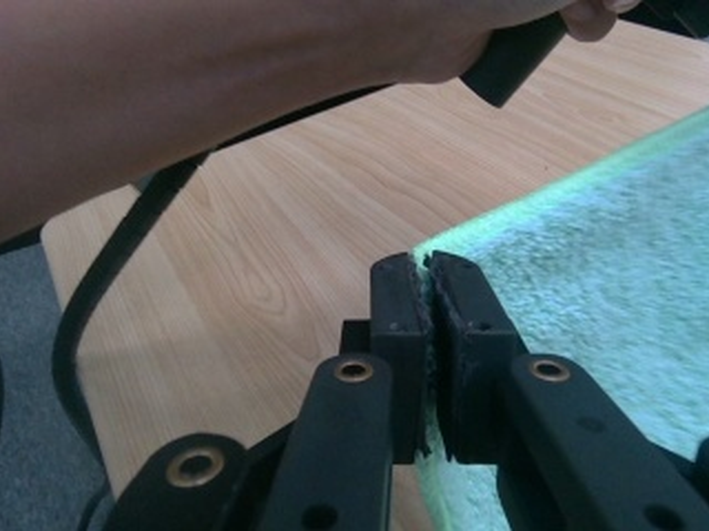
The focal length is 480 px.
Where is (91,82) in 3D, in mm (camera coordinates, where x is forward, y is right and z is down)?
(121, -65, -45)

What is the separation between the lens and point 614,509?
44 mm

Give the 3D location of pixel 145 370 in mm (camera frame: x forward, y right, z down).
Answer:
(241, -102, 52)

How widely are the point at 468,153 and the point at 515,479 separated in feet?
1.028

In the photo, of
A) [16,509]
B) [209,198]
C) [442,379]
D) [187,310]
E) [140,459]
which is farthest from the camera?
[16,509]

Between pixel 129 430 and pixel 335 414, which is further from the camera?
pixel 129 430

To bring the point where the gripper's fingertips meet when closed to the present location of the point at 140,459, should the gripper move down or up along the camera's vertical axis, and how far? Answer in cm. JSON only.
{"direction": "down", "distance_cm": 7.6}

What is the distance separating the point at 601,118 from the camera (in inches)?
14.65

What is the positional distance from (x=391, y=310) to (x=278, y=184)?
0.914 ft

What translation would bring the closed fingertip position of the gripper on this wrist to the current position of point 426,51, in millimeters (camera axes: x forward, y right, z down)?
(35, 7, -72)

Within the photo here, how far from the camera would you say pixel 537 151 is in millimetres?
346

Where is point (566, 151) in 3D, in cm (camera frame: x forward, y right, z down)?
(34.3, 15.5, -8.3)

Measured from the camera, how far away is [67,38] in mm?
115

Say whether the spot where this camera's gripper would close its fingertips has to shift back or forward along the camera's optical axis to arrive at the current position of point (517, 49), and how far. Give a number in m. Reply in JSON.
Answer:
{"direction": "forward", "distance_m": 0.045}

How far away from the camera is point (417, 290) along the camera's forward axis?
9.2 centimetres

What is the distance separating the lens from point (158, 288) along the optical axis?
0.927 ft

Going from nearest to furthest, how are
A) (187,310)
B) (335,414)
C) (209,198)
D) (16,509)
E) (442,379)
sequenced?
(335,414) < (442,379) < (187,310) < (209,198) < (16,509)

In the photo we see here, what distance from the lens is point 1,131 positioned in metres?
0.122

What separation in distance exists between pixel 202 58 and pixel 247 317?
0.516 feet

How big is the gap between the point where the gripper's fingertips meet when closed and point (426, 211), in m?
0.204

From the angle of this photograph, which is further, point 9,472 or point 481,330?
point 9,472

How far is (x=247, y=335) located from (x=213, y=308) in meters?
0.029

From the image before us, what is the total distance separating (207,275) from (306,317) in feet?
0.236

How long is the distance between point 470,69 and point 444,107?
25.9 cm

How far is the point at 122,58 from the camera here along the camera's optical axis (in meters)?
0.120

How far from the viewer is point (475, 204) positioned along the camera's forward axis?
1.012 feet

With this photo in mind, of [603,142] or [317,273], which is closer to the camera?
[317,273]
